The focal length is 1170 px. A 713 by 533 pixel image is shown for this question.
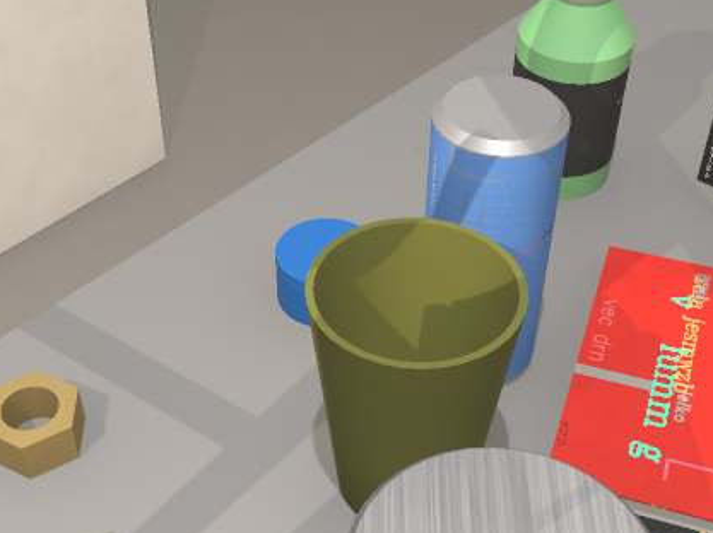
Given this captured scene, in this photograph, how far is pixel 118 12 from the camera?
71.44 inches

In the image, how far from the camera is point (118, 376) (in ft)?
1.74

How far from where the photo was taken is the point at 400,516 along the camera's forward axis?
0.30m

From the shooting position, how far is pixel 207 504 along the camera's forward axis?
478mm

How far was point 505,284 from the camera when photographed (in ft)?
1.42

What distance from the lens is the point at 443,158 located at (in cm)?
45.5

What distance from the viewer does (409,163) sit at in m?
0.65

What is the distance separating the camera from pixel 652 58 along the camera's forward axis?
734 millimetres

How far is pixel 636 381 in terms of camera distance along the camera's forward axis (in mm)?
516
